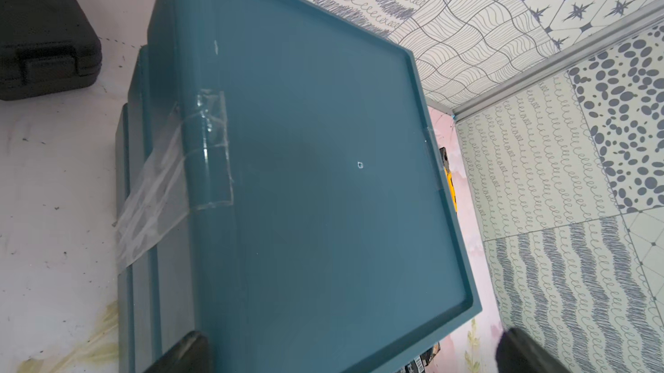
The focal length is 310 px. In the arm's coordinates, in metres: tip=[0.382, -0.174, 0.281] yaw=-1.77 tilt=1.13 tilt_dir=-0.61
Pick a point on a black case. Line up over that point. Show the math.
Black case: at (6, 19)
Spot straight below the gripper: (291, 349)
Gap right in the picture ≈ -0.169 m
Gap up in the picture ≈ 0.193 m
Picture right, in the arm's axes = (cos(yaw), sin(yaw)) = (cos(-1.77), sin(-1.77)) = (-0.198, -0.980)
Picture up, in the arm's axes = (-sin(yaw), cos(yaw)) = (0.980, -0.198)
Move = gap right · picture right + gap up · picture up = -0.169 · (-0.198, -0.980) + 0.193 · (0.980, -0.198) = (0.223, 0.127) m
Target = tip + move = (0.382, -0.174) + (0.223, 0.127) = (0.605, -0.047) m
Distance to move = √(0.223² + 0.127²) = 0.257 m
Lined up before the move (within 0.02 m)? 0.257 ≥ 0.02, so no
